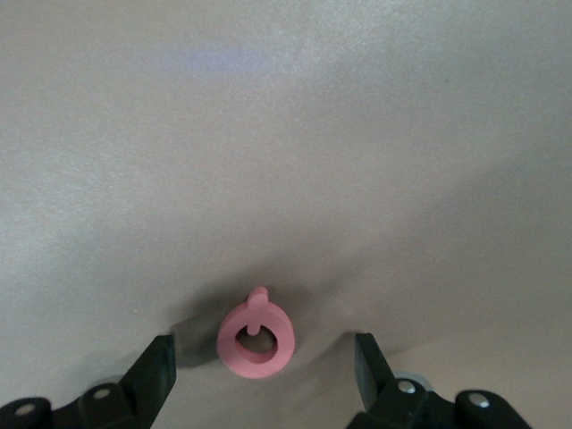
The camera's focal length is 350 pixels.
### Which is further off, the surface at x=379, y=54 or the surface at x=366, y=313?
The surface at x=366, y=313.

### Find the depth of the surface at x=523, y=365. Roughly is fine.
163 mm.

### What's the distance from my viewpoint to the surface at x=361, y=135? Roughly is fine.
139 mm.

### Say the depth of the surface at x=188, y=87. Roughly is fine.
133 mm.

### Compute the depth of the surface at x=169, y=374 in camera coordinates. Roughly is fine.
144 mm.

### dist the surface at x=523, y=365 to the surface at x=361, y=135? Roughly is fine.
134 mm.

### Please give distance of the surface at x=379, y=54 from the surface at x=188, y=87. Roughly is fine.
75 mm.

